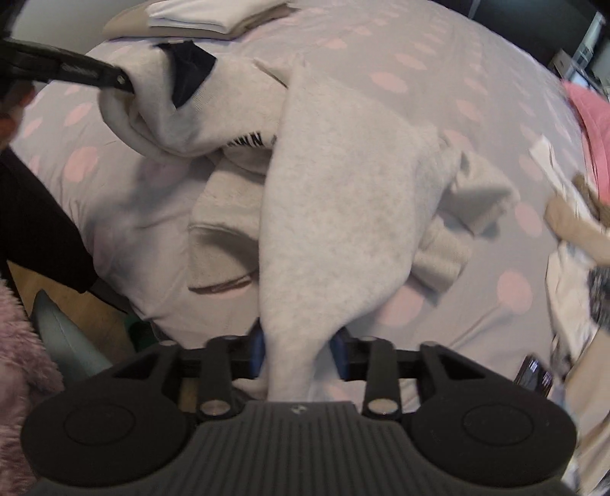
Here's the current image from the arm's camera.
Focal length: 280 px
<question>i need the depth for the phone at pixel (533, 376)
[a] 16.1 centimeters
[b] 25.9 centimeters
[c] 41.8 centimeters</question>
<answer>b</answer>
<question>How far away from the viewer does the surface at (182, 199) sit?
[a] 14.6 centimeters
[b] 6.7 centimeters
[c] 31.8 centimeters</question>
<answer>c</answer>
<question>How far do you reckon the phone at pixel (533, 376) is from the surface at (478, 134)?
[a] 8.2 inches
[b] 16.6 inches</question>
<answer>b</answer>
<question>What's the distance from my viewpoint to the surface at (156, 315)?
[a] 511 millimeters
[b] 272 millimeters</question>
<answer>b</answer>
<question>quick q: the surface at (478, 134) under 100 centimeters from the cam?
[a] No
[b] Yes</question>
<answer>b</answer>
